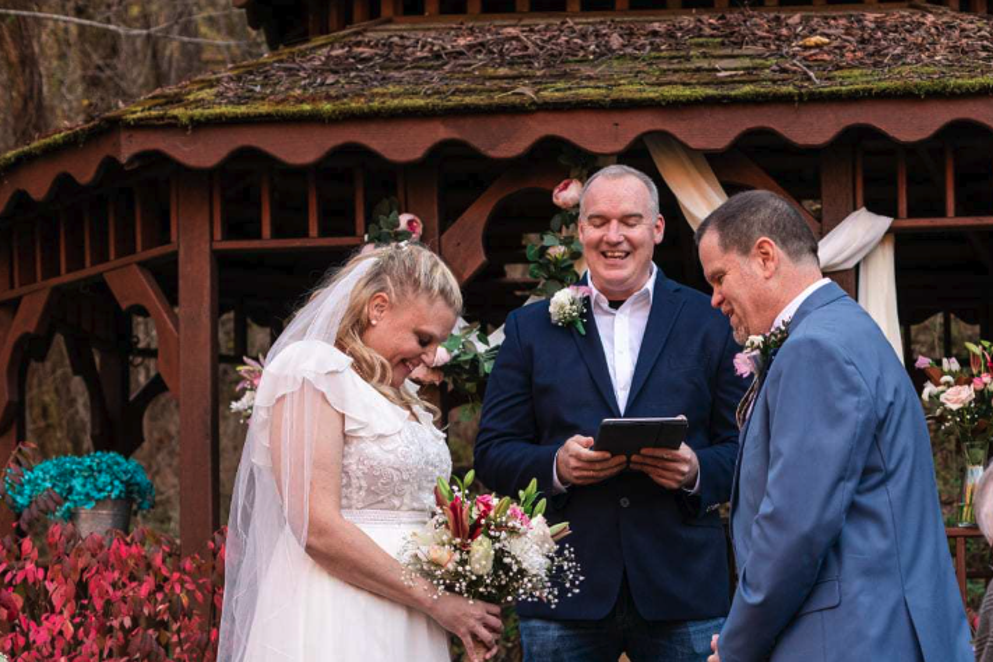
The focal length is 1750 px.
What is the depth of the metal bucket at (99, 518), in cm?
803.9
